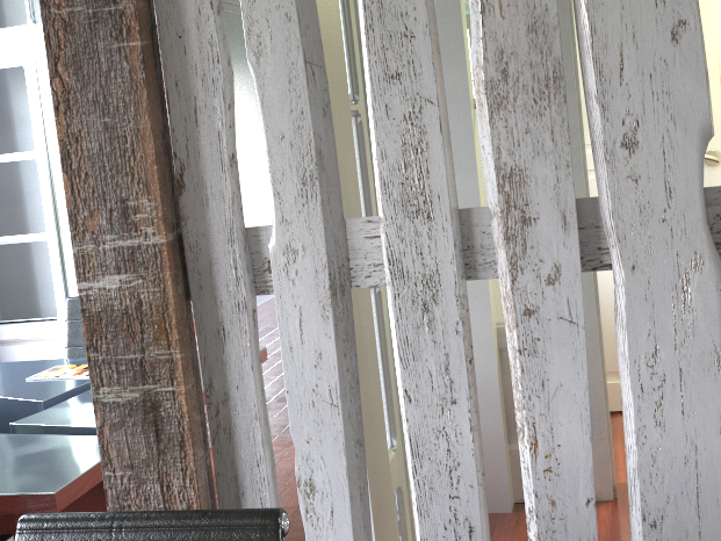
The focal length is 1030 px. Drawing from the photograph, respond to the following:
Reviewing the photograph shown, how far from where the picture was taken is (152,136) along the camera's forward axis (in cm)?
172

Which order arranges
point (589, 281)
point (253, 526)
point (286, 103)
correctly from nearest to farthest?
point (253, 526), point (286, 103), point (589, 281)

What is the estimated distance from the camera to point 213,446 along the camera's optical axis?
1.83 metres

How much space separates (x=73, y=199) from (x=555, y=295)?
83 centimetres

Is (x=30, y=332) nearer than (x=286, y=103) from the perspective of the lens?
No

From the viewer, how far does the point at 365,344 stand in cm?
211

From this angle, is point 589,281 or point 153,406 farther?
point 589,281

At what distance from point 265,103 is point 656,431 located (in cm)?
83

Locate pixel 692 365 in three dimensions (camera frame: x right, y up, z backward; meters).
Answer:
(0.52, -0.15, -1.61)

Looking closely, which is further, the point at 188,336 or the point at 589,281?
the point at 589,281

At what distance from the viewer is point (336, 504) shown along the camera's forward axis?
5.88 feet

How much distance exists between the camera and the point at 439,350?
170 centimetres

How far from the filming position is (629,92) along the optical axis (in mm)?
1564

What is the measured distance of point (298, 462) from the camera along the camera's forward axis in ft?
5.90

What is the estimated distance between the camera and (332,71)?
2.02m

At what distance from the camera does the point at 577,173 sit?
153 inches

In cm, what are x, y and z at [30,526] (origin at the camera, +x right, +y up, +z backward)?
(-49, -38, -156)

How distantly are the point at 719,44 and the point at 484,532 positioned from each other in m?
3.67

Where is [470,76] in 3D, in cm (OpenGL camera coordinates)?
(42, 75, -390)

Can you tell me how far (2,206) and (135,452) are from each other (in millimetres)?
4416

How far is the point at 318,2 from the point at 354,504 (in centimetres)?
93

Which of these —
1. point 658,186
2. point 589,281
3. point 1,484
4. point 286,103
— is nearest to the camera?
point 658,186

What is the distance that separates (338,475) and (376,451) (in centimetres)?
36
